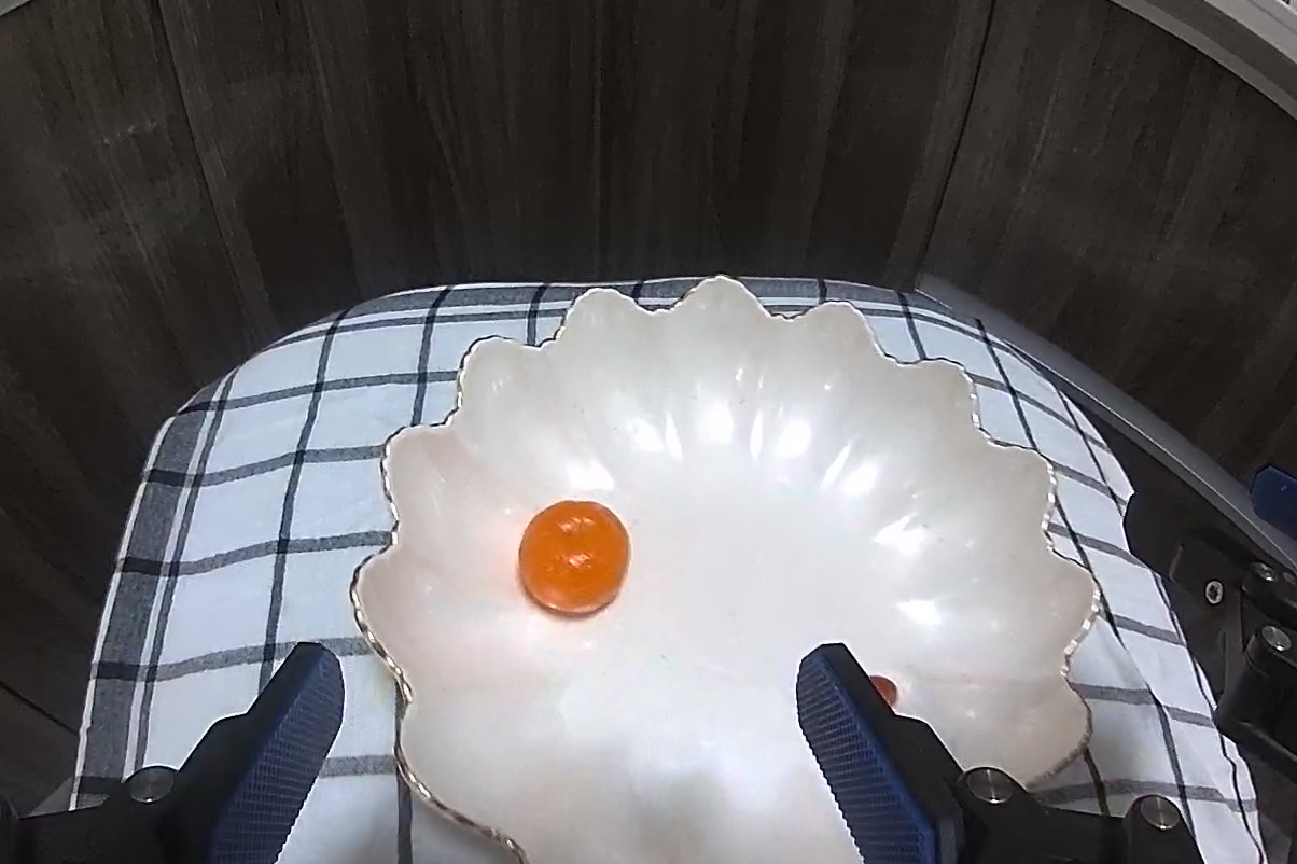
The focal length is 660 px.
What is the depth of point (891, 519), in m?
0.292
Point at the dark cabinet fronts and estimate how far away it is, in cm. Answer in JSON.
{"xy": [471, 97], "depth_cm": 53.2}
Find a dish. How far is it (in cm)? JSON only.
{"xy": [729, 431], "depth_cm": 31.9}
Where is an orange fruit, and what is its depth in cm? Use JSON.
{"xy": [575, 557], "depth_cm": 25.2}
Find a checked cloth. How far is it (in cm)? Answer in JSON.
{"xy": [234, 496], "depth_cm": 31.0}
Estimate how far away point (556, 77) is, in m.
0.591
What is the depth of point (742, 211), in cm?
63.3
